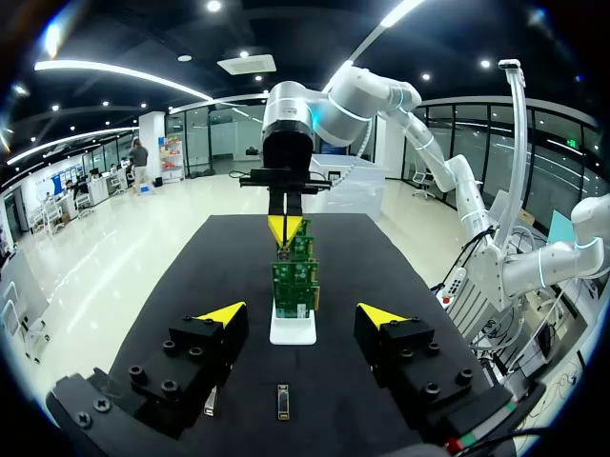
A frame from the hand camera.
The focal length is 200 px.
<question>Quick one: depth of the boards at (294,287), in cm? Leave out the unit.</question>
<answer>28.8</answer>
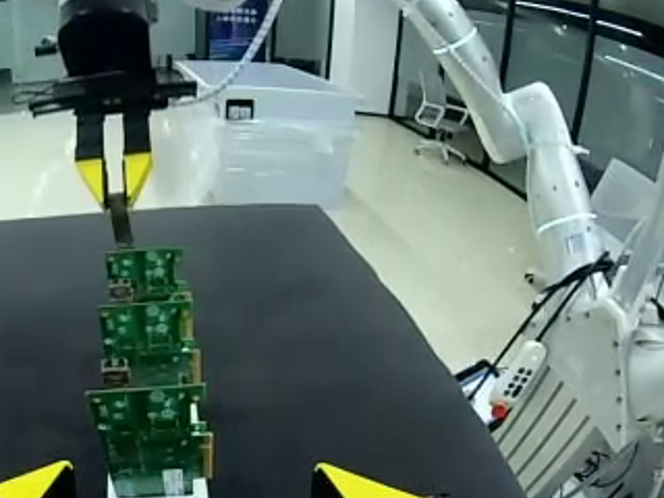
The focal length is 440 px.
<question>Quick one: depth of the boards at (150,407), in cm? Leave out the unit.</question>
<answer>20.9</answer>
